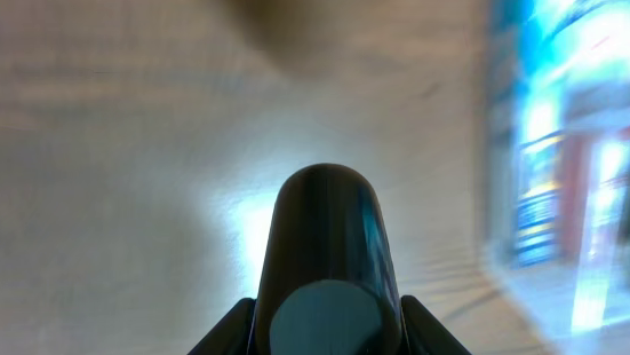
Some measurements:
(1) what's the real distance point [226, 89] to point [331, 118]
Answer in cm.
Solution: 6.2 cm.
(2) Is the camera more than 18 cm away from point [409, 333]? True or false?
Solution: False.
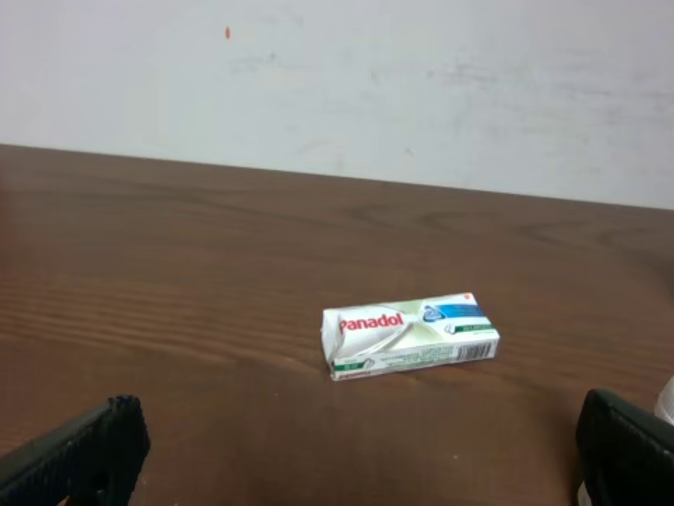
(3) what's the real distance point [441, 173] to point [113, 34]
Answer in cm.
Solution: 43.6 cm.
(4) Is the camera more than 100 cm away from point [113, 34]? True or false?
Solution: False.
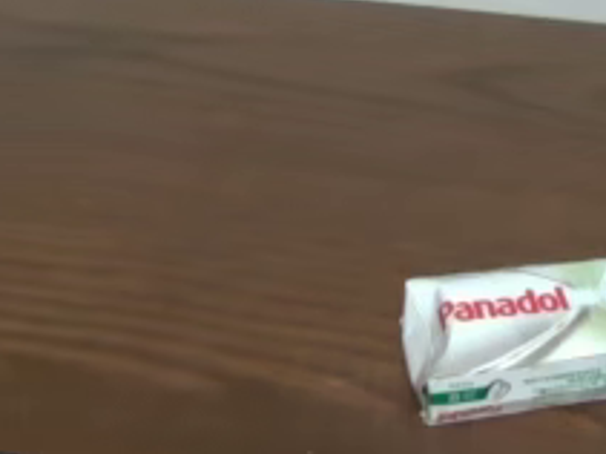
(5) what's the real distance point [262, 311] to point [498, 395]
Answer in cm.
Solution: 10.2 cm.
(6) Is the camera more than 20 cm away from point [262, 311]? True or false?
Solution: True.
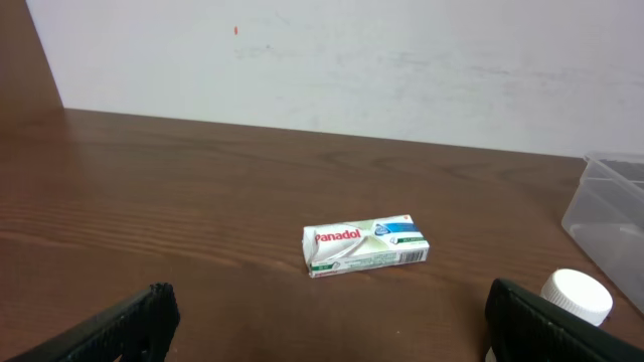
(7) what's the real distance point [33, 332] to point [267, 75]
Answer in cm.
Solution: 45.6 cm.
(8) Is the camera more than 50 cm away from point [447, 151]? True or false?
Solution: True.
